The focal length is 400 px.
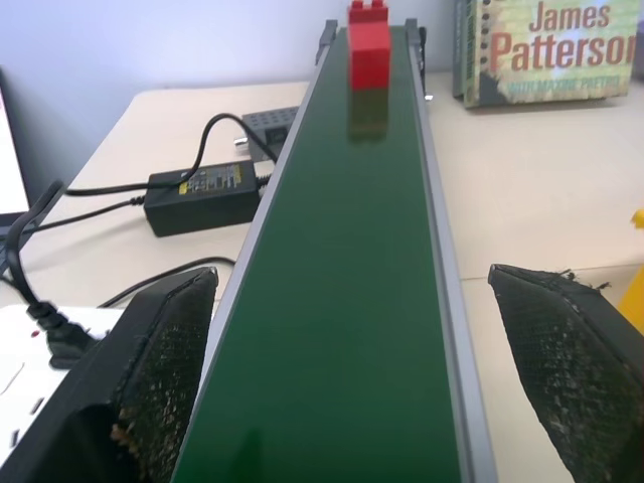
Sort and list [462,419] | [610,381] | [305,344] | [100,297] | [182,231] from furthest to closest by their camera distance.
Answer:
[182,231], [100,297], [305,344], [462,419], [610,381]

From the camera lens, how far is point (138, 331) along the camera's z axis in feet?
0.217

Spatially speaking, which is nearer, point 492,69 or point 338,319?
point 338,319

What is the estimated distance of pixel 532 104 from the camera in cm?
46.5

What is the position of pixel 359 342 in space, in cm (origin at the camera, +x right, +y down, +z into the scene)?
(1.4, 3.7, 14.9)

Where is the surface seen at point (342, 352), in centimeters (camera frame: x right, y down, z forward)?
(0.8, 4.0, 14.6)

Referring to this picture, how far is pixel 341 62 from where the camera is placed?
420 millimetres

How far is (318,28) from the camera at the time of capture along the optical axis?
53.9cm

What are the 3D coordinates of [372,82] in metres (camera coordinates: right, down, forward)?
(0.046, -0.146, 0.358)

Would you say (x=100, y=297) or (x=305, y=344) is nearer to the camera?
(x=305, y=344)

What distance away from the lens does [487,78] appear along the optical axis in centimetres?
43.6

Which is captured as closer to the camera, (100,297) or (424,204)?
(424,204)

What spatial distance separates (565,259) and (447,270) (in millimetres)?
159

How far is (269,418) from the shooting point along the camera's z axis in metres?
0.128

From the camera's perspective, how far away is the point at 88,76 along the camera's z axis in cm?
59.1

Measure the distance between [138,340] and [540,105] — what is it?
0.524m

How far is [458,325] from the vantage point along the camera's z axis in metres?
0.151

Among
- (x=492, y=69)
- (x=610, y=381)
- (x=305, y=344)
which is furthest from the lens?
(x=492, y=69)

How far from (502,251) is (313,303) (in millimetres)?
185

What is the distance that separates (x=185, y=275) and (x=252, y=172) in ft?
0.883

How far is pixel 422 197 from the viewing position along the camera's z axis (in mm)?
219

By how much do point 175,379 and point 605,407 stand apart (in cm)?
7.3

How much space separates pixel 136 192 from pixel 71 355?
0.214 meters
